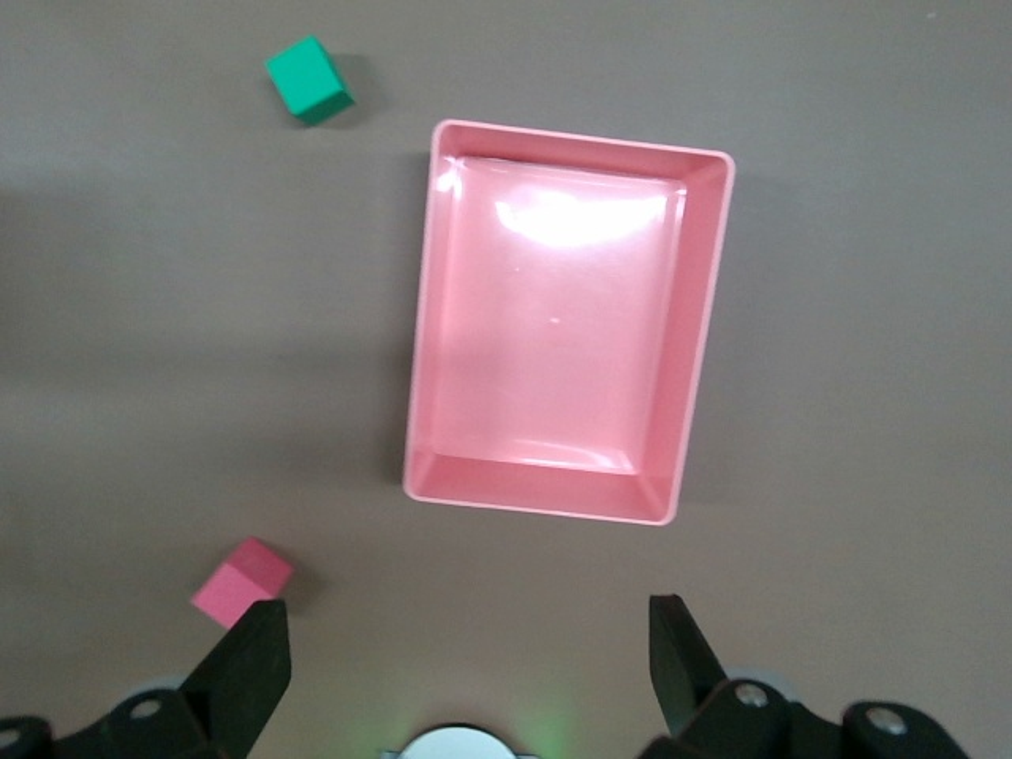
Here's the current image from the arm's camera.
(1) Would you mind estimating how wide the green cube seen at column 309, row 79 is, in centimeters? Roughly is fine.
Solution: 5
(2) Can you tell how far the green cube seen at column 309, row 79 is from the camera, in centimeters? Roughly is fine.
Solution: 52
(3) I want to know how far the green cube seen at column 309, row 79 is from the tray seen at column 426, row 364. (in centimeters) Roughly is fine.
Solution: 27
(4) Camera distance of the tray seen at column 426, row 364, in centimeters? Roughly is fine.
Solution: 58
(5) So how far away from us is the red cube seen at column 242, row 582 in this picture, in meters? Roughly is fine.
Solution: 0.61
